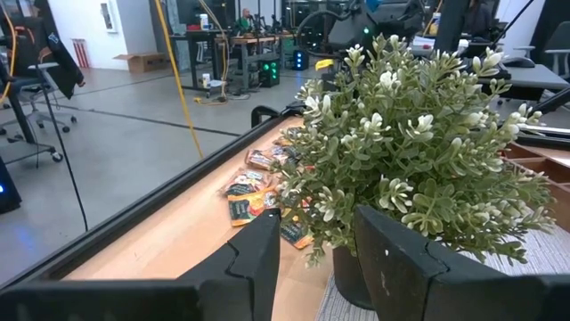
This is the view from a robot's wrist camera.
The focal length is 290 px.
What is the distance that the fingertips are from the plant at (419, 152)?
Roughly 3.2 inches
